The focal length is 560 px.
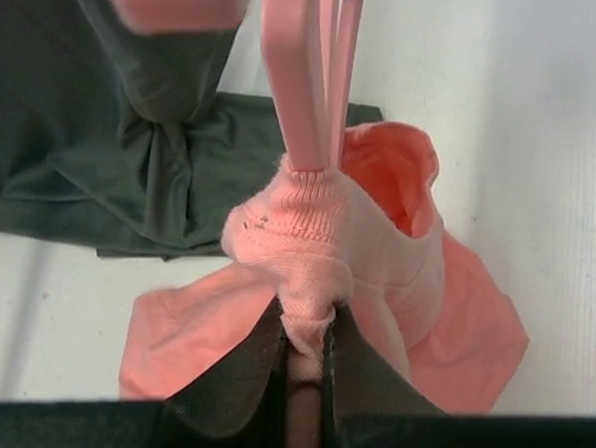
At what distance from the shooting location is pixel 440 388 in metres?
0.391

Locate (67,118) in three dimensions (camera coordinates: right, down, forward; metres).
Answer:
(-0.226, -0.104, 0.566)

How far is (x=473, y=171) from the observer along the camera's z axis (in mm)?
467

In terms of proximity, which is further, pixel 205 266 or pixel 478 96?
pixel 205 266

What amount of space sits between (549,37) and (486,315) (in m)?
0.250

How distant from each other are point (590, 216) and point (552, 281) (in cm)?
6.0

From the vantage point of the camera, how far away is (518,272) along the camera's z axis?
433 mm

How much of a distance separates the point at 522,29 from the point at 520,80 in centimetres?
5.0

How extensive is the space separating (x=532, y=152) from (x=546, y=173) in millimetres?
22

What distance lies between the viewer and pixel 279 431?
9.2 centimetres

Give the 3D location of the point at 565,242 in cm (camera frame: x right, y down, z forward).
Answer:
(21.2, 1.5, 42.6)

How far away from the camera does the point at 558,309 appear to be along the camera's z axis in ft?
1.364

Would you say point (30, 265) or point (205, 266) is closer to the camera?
point (205, 266)

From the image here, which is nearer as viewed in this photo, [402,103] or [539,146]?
[539,146]

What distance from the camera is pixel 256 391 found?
0.083 metres

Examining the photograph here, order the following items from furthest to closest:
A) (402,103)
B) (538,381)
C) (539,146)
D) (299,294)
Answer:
(402,103) → (539,146) → (538,381) → (299,294)

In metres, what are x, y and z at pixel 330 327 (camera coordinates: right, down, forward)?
(0.007, 0.021, 0.113)

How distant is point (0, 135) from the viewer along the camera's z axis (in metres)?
0.566

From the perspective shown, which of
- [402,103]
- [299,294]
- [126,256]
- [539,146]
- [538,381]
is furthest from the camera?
[126,256]

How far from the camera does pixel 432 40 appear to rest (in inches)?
20.12

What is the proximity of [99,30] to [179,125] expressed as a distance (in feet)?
0.400

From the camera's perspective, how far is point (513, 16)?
1.604ft

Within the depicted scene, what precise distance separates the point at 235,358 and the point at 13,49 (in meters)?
0.470
